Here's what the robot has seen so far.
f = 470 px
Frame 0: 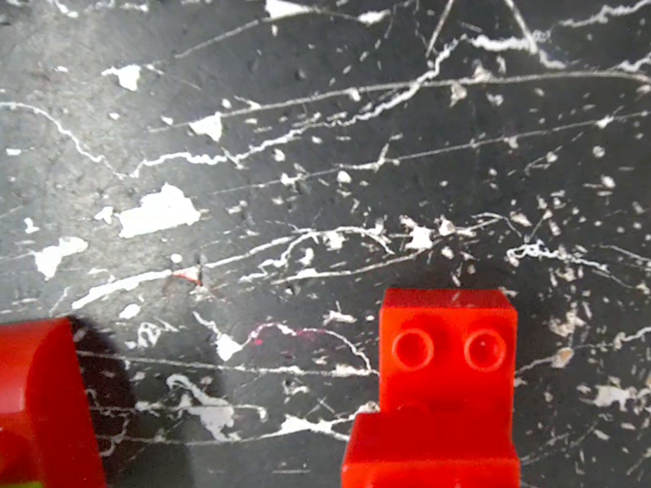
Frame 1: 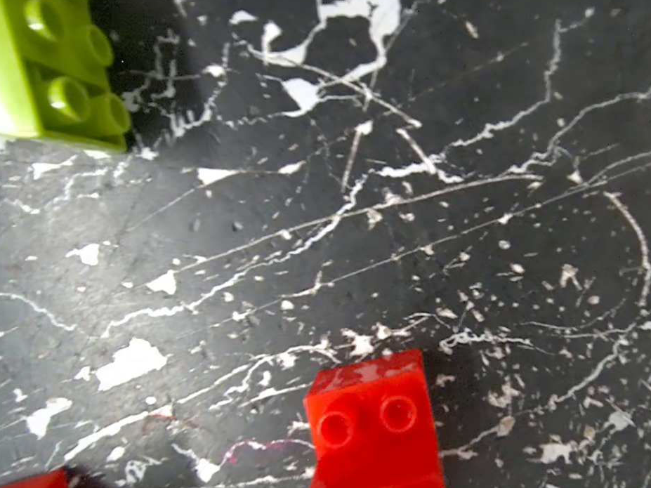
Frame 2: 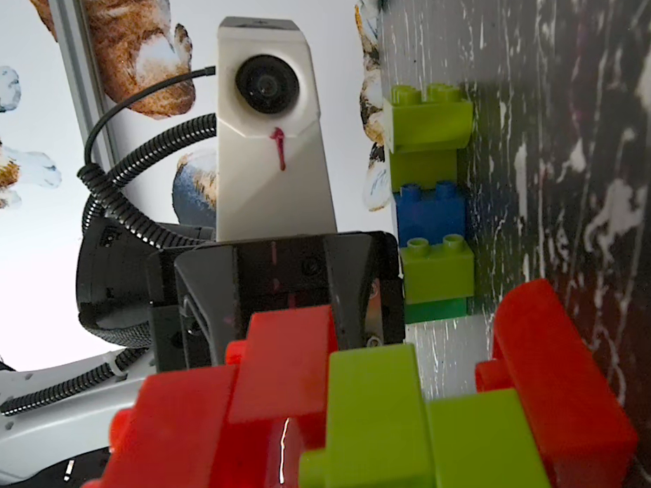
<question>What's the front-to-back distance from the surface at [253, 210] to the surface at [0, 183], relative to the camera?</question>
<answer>Approx. 66.1 cm</answer>
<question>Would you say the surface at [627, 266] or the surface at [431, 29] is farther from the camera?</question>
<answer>The surface at [431, 29]</answer>
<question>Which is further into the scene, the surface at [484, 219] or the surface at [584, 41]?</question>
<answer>The surface at [484, 219]</answer>
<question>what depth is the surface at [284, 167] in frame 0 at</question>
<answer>Approx. 12.7 cm</answer>
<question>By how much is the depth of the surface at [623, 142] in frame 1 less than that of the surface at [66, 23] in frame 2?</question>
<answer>66.1 cm</answer>
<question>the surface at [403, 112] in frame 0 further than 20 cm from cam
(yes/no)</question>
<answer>No</answer>
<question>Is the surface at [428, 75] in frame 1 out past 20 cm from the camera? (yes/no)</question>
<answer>No</answer>
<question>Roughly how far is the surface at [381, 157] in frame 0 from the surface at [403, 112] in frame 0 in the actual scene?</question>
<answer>Approx. 1.2 cm</answer>
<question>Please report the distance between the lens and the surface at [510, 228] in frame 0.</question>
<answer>Approx. 11.7 cm</answer>
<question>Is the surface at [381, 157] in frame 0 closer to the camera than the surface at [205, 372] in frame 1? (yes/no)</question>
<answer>Yes</answer>
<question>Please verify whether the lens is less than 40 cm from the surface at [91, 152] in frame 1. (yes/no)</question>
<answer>Yes</answer>
